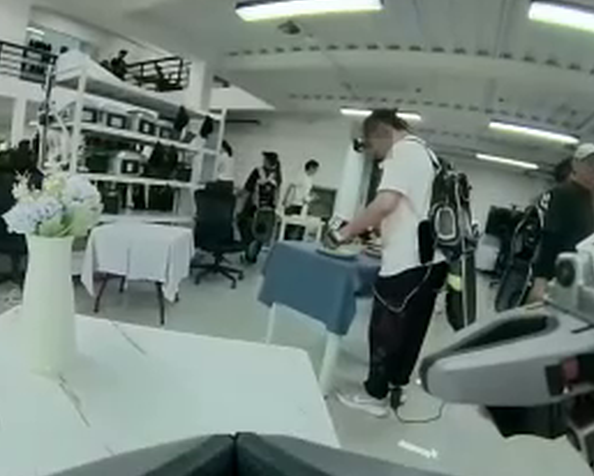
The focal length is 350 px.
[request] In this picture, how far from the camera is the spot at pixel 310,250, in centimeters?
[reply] Maybe 200.2 cm.
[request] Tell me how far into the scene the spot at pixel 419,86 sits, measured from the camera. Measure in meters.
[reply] 4.817 m, roughly.
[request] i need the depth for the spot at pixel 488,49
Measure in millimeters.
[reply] The spot at pixel 488,49 sits about 3393 mm away.
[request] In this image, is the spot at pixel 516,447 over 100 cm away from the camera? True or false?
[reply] true
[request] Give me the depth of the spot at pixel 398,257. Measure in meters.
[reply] I'd say 1.756 m.
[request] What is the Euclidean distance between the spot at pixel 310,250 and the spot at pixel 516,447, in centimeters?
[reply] Estimated: 168.1 cm.
